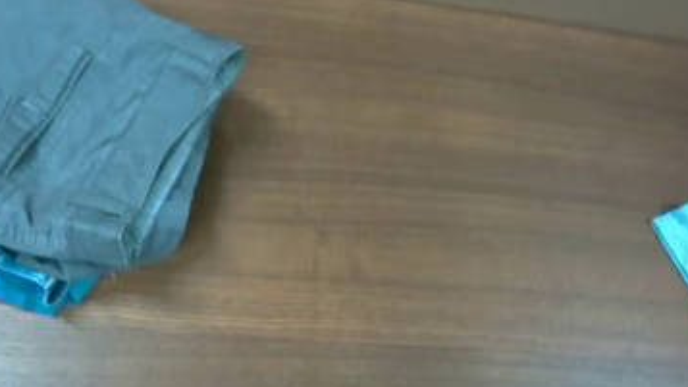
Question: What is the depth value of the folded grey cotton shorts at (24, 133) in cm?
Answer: 44.6 cm.

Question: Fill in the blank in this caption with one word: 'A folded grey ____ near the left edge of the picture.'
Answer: garment

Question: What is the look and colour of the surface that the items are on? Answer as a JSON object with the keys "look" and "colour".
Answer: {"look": "wood grain", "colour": "brown"}

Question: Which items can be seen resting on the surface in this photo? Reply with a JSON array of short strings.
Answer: ["folded grey garment", "bright blue fabric under the grey garment", "light blue item at the right edge"]

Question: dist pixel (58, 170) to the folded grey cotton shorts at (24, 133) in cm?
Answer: 3.8 cm.

